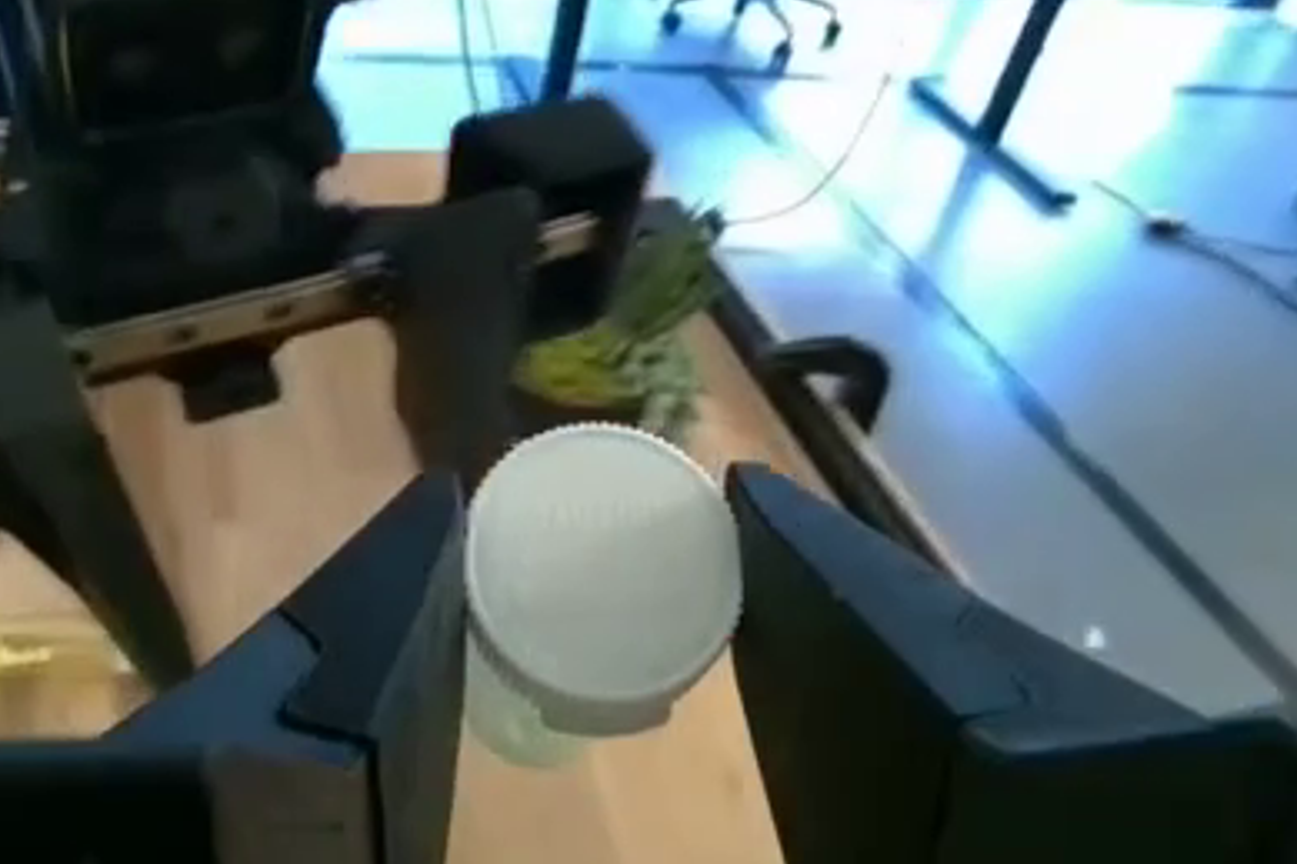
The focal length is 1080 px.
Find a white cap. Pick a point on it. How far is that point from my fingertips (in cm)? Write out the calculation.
Where the fingertips would meet: pixel (603, 512), depth ≈ 10.9 cm
White cap: pixel (601, 572), depth ≈ 9.7 cm
Forward = object depth - fingertip depth = 9.7 - 10.9 = -1.2 cm
Right of the fingertips ≈ -0.1 cm
Down from the fingertips ≈ 0.3 cm
Distance = sqrt(forward^2 + right^2 + down^2) = sqrt((-1.2)^2 + (-0.1)^2 + 0.3^2) = 1.2 cm
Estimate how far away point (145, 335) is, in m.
0.203
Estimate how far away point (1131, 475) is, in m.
2.086
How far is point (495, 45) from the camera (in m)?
3.200
